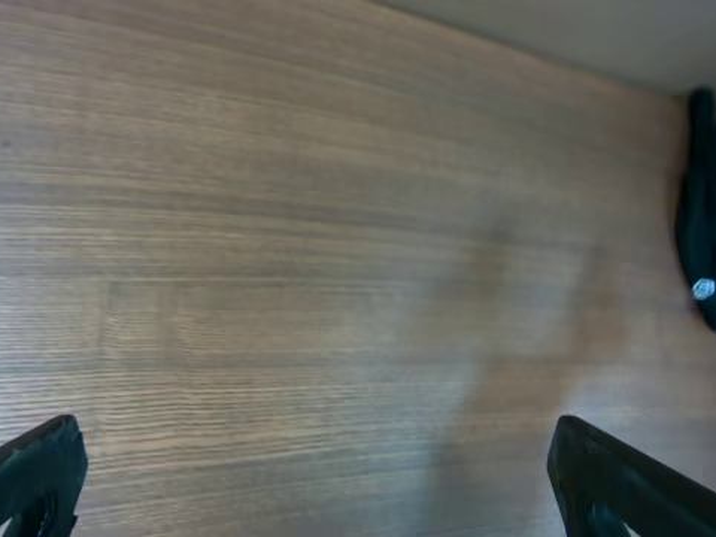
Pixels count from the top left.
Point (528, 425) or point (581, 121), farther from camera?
Point (581, 121)

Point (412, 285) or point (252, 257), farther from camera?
Point (412, 285)

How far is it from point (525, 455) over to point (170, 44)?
39.1 cm

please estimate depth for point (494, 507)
33.2 cm

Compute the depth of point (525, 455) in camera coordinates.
35.7 cm

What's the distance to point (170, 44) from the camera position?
33.7 cm

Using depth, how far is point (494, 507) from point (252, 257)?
23.3 cm

